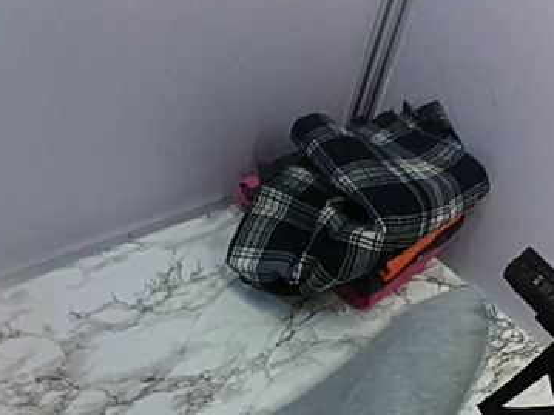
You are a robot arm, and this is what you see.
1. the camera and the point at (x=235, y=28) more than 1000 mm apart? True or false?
false
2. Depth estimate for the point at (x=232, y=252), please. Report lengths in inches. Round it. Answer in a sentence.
The point at (x=232, y=252) is at a depth of 23 in.
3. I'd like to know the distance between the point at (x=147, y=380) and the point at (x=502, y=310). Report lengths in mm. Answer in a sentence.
Between the point at (x=147, y=380) and the point at (x=502, y=310), the distance is 472 mm.
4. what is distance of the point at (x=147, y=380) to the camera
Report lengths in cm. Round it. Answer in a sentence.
The camera sees the point at (x=147, y=380) at a depth of 49 cm.
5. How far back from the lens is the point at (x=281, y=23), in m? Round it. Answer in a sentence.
The distance between the lens and the point at (x=281, y=23) is 0.63 m.
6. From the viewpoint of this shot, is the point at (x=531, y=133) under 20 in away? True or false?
false
